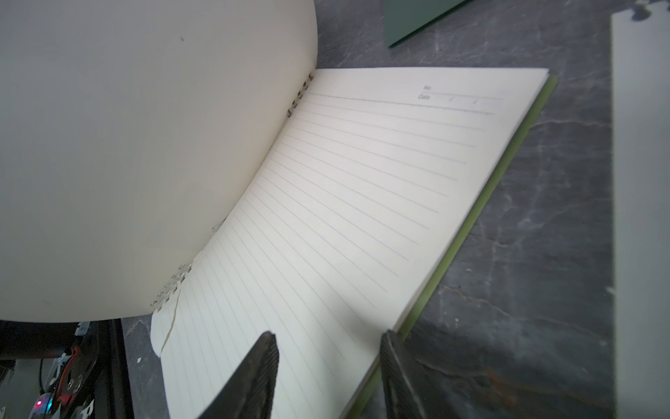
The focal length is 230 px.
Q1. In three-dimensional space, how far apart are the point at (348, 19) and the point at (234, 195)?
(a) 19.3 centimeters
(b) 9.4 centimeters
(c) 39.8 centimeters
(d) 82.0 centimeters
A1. a

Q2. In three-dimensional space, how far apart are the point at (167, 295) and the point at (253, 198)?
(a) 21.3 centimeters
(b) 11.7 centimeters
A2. b

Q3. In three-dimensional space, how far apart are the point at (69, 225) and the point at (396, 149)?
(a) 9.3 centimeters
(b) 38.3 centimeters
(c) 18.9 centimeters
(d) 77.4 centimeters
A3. c

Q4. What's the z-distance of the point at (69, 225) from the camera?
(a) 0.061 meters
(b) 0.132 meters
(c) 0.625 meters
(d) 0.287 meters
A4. b

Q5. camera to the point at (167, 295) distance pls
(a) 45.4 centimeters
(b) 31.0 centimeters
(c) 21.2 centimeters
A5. c

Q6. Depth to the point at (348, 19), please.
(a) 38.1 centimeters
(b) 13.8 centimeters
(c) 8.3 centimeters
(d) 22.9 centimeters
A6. d

